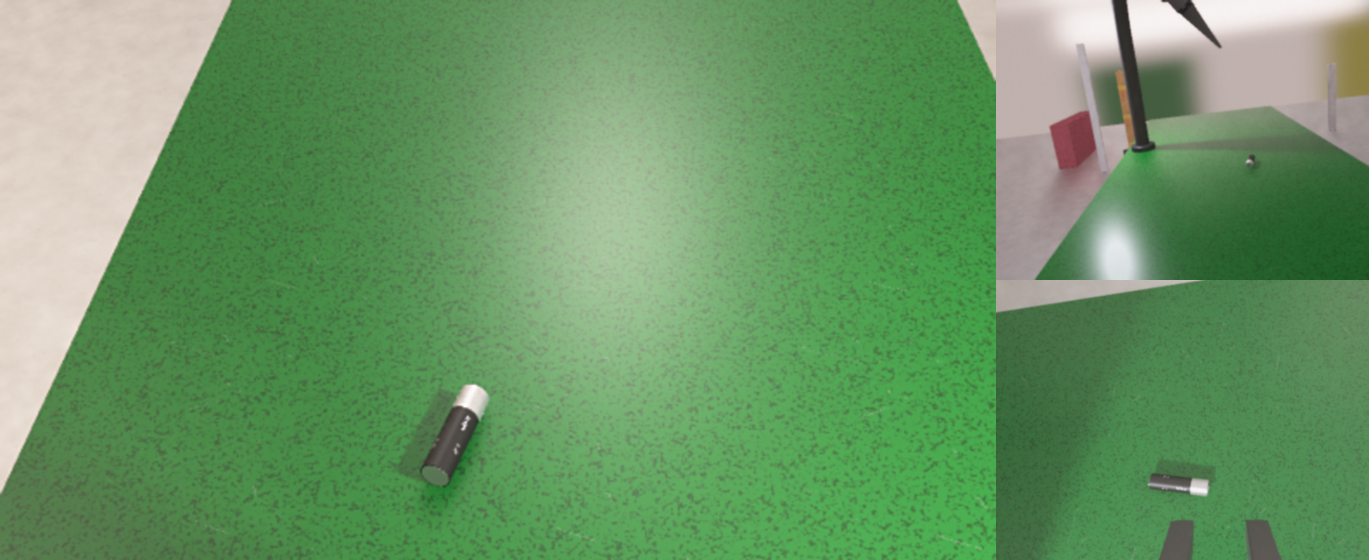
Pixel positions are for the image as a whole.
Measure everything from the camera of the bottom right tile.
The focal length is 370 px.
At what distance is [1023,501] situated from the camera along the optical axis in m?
0.444

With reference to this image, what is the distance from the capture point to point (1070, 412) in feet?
1.537

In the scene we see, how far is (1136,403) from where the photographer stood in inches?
18.21

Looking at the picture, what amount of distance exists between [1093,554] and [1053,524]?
59mm

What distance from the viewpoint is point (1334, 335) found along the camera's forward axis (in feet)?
1.507

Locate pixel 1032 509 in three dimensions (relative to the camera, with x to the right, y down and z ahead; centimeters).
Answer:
(-17.1, 10.3, 44.0)

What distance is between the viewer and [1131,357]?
48.1 centimetres

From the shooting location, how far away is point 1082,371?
1.582 feet

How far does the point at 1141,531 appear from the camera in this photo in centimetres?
41.9

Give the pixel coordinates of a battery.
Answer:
(1178, 484)

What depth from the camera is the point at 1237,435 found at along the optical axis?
43.7cm

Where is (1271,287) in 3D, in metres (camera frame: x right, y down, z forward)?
(0.117, -0.172, 0.487)

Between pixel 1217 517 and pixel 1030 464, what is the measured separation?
22.9cm

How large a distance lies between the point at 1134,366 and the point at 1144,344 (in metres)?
0.032

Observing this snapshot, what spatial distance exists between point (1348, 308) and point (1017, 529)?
47.9 centimetres
